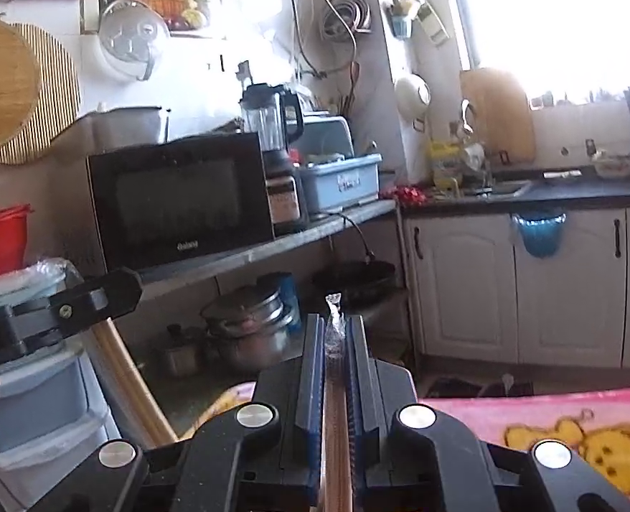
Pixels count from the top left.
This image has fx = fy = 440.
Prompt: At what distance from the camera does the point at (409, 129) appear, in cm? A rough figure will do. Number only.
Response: 194

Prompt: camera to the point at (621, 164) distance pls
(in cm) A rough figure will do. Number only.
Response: 137

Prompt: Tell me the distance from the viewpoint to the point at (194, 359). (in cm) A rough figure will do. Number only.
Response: 121

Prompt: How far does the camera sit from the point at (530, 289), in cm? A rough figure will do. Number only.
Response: 143

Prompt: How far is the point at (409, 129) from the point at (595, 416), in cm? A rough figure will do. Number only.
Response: 165

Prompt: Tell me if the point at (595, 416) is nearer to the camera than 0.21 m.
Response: No

